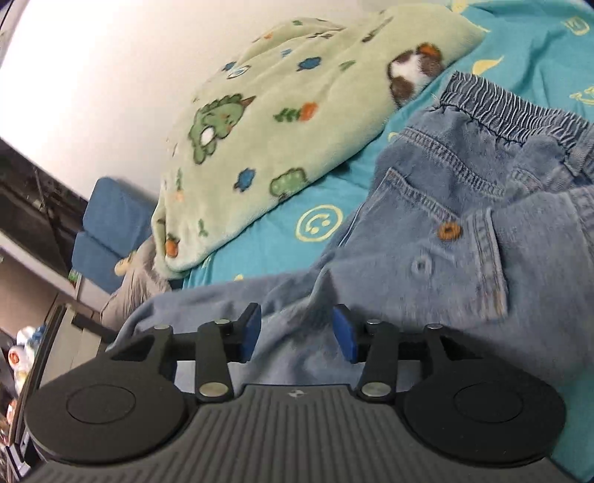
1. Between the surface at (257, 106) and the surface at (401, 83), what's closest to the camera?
The surface at (401, 83)
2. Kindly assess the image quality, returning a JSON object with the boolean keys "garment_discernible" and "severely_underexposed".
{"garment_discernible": true, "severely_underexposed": false}
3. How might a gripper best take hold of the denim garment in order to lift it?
Pinch a raised fabric fold gently.
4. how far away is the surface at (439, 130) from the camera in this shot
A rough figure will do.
0.18 m
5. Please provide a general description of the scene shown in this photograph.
The photograph shows a bed covered with a turquoise sheet bearing yellow designs, on which lie a blue denim garment and a pale green blanket with cartoon prints. A black two-fingered gripper with blue tips occupies the lower edge of the view. A white wall, blue cushion-like items and some clutter are visible in the background.
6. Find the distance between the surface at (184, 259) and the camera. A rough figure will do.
0.64 m
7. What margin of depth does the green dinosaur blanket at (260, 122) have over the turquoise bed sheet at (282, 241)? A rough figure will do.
0.08 m
